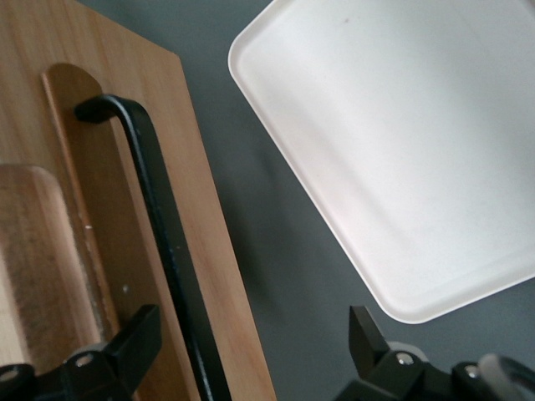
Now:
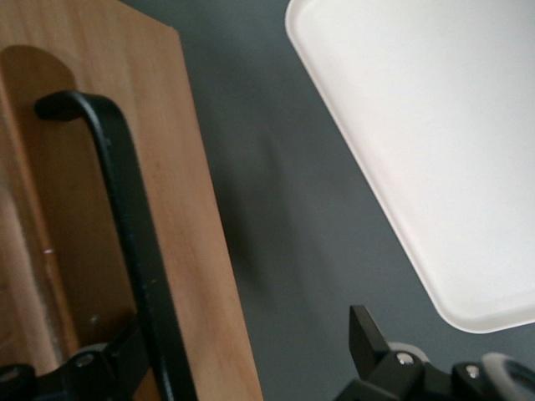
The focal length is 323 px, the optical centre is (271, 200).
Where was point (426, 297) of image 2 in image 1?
[371, 296]
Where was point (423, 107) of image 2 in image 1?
[347, 128]
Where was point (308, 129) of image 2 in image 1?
[255, 155]
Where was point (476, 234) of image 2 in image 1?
[403, 234]
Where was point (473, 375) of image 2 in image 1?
on the gripper
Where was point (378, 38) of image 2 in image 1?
[304, 74]
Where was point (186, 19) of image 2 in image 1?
hidden
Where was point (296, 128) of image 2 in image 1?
[245, 154]
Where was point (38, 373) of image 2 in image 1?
on the gripper
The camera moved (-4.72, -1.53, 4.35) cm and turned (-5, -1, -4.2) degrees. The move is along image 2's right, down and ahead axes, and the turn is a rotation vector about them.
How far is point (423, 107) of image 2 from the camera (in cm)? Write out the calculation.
Match in image 1: (347, 128)
Lens distortion: small
Corrected for the turn = (347, 128) rotated by (5, 1, 4.2) degrees = (361, 104)
Shift in x = 361 − 423 = -62 px
Pixels from centre = 361 − 271 = 90 px
Depth = (focal length × move right − pixels from centre × move ahead) / shift = (323 × (-4.72) − 90 × 4.35) / (-62) = (-1524.56 − 391.5) / (-62) = -1916.06 / (-62) = 30.9 cm
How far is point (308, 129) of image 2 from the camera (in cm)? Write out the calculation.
Match in image 1: (255, 155)
Lens distortion: small
Corrected for the turn = (255, 155) rotated by (5, 1, 4.2) degrees = (265, 125)
Shift in x = 265 − 308 = -43 px
Pixels from centre = 265 − 271 = -6 px
Depth = (focal length × move right − pixels from centre × move ahead) / shift = (323 × (-4.72) − (-6) × 4.35) / (-43) = (-1524.56 − (-26.1)) / (-43) = -1498.46 / (-43) = 34.8 cm
